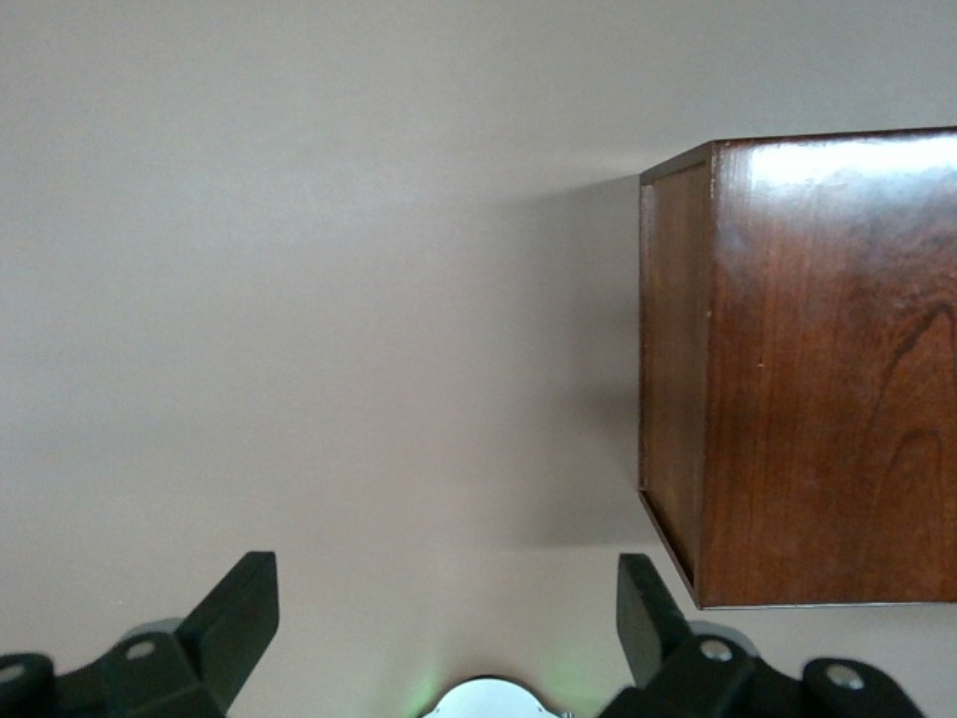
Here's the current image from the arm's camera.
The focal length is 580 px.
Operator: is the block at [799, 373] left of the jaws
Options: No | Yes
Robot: No
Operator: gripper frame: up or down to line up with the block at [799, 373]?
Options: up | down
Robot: up
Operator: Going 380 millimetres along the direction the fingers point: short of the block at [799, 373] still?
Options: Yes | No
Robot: No
